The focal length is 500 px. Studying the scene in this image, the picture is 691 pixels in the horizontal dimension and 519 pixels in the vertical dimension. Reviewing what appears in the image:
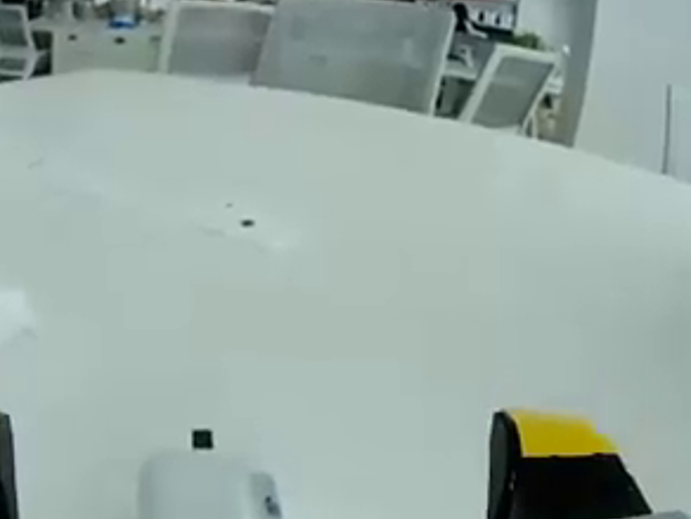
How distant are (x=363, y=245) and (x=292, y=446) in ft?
0.605

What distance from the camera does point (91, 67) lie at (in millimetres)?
2373

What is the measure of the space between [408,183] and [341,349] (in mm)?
281

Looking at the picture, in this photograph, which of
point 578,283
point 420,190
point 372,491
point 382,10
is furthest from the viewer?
point 382,10

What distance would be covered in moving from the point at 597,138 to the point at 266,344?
225.2 cm

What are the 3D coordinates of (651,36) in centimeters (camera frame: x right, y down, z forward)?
(145.7, -93.3, 181.6)

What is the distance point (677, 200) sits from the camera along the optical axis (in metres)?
0.633

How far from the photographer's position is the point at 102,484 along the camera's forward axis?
0.460 ft

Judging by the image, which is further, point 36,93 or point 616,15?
point 616,15

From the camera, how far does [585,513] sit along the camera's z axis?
0.242ft

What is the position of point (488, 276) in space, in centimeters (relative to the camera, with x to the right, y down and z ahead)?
(9.6, 1.2, 32.7)

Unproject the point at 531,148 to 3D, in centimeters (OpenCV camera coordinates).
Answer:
(29.8, -16.6, 74.2)

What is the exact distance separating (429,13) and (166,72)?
3.604 ft

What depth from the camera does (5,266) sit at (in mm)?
234

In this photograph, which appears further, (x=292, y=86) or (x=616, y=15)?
(x=616, y=15)

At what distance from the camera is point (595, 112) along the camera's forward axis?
6.613ft

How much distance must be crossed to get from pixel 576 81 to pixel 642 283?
2.209 m

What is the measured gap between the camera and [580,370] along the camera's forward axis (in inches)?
9.59

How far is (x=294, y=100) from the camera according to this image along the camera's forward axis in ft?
2.654

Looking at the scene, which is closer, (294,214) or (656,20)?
(294,214)

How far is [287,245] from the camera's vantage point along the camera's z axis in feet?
1.049

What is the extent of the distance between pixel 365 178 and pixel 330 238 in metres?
0.149

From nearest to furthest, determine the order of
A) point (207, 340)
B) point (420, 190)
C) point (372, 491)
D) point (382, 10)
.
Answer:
point (372, 491) → point (207, 340) → point (420, 190) → point (382, 10)
